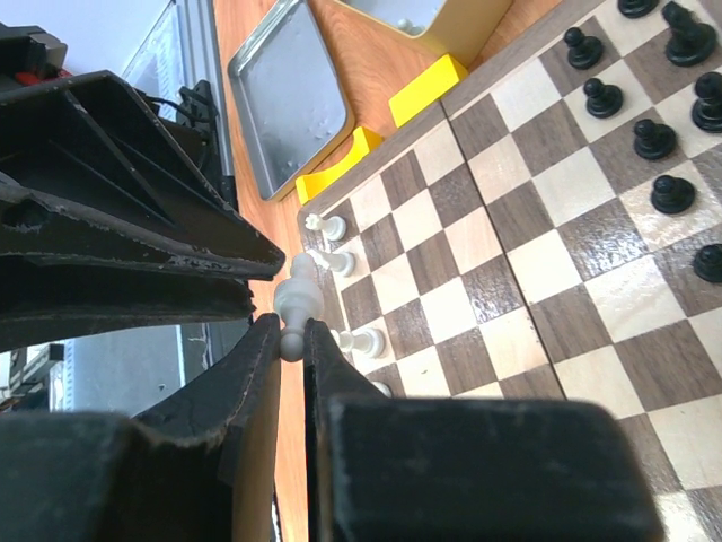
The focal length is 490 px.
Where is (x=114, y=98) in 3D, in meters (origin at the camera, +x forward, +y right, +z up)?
(0.141, -0.076, 0.053)

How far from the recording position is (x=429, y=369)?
0.289 m

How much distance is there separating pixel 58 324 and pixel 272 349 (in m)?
0.059

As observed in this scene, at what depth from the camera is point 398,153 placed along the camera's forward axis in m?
0.327

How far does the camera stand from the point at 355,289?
1.100 feet

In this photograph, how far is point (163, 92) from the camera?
65.4 centimetres

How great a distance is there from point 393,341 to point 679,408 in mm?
148

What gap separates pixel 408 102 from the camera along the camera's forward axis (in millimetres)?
329

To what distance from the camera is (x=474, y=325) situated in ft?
0.899

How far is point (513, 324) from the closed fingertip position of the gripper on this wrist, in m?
0.150

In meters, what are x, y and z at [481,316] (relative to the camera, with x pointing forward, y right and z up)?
(0.272, 0.065, -0.025)

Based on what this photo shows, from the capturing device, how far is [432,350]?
289mm

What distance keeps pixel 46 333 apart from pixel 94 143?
0.053 metres

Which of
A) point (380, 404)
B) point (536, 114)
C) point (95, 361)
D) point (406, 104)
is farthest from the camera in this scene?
point (95, 361)

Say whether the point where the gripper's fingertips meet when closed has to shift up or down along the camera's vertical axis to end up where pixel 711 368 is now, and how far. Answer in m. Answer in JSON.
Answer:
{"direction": "down", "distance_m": 0.022}

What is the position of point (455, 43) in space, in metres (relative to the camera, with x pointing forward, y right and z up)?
(0.310, 0.058, 0.143)

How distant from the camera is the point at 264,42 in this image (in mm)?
501

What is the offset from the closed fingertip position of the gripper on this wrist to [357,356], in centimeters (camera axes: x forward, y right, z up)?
(17.9, 1.8, -4.0)

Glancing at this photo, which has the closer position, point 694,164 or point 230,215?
point 230,215

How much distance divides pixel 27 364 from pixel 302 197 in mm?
783

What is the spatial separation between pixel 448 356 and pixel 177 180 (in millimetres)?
187

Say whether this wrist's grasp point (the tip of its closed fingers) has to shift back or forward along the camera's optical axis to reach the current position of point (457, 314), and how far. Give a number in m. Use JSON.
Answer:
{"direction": "forward", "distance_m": 0.134}

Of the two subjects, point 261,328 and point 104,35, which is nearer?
point 261,328

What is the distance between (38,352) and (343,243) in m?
0.780

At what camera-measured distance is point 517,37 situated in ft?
0.924

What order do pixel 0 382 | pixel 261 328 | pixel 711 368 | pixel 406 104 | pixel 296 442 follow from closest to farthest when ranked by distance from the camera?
pixel 261 328 → pixel 711 368 → pixel 406 104 → pixel 296 442 → pixel 0 382

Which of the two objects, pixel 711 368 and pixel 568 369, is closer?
pixel 711 368
